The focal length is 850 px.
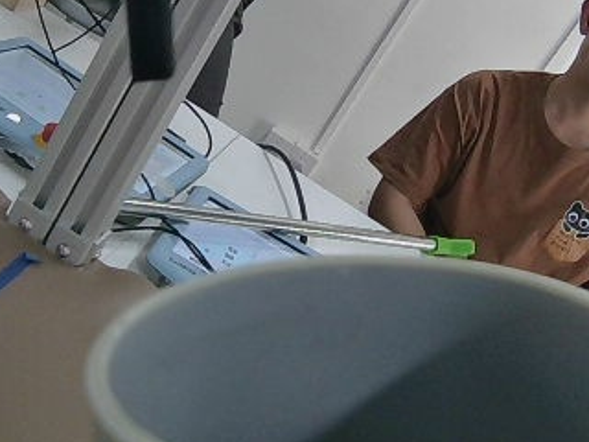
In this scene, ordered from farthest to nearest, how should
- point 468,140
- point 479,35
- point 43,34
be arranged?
point 479,35
point 468,140
point 43,34

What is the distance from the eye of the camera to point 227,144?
1.25 meters

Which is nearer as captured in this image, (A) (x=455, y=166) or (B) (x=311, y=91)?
(A) (x=455, y=166)

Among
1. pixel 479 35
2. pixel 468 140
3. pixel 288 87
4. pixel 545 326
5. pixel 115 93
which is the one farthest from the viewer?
pixel 288 87

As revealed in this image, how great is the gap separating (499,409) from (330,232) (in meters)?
0.94

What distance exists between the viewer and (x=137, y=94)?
1.833 feet

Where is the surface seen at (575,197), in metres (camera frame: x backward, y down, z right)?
(-1.493, -0.041, 0.492)

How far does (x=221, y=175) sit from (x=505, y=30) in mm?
1488

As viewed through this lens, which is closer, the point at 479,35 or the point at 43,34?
the point at 43,34

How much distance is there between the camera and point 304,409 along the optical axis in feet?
0.53

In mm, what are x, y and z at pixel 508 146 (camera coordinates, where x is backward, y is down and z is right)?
(-1498, -132, 379)

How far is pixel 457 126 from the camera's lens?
4.995 ft

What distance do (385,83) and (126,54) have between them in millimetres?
1999

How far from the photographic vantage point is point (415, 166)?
1.55m

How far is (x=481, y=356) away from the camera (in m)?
0.15

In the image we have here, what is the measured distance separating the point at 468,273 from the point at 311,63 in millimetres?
2410

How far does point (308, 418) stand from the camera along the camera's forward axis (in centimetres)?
16.1

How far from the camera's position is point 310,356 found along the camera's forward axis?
15.8 cm

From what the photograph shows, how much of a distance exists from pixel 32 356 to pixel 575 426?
1.426ft

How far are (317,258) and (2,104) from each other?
83.2 centimetres

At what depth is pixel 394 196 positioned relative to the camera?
1.56 metres

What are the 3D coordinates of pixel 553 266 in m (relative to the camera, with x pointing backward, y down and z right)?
(-1.527, 0.079, 0.460)

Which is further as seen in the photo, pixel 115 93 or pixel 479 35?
pixel 479 35
